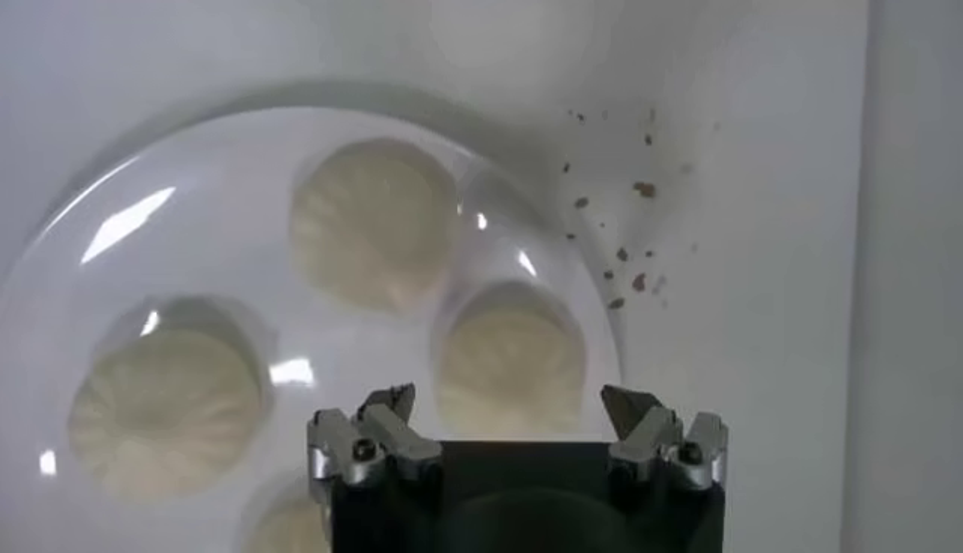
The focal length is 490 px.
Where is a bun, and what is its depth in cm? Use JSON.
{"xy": [509, 365], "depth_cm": 28.3}
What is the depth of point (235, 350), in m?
0.252
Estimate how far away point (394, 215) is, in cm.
26.5
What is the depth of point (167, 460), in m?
0.228
